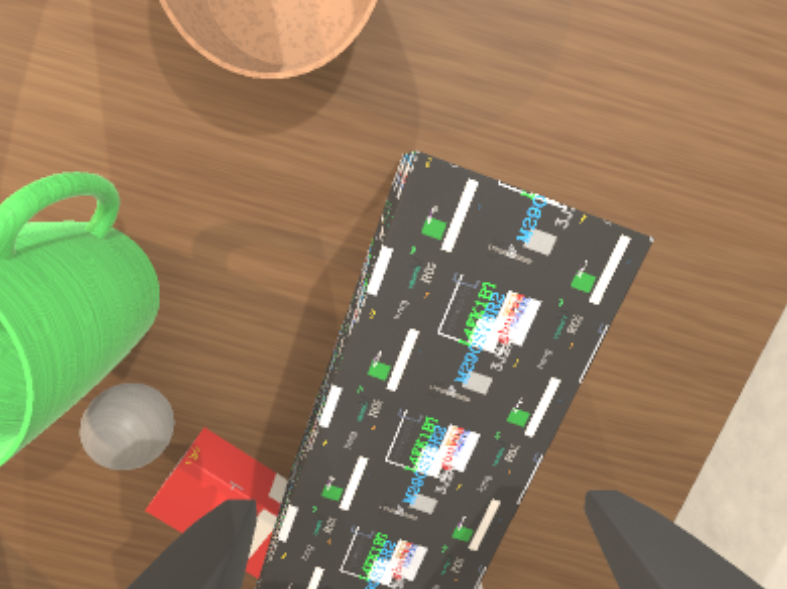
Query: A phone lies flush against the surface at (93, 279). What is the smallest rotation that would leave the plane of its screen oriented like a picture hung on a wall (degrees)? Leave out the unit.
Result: 3
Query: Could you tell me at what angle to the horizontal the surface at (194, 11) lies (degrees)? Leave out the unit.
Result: 74
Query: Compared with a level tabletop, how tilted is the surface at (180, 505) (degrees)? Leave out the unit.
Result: 0
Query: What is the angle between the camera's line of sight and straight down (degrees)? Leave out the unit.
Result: 15
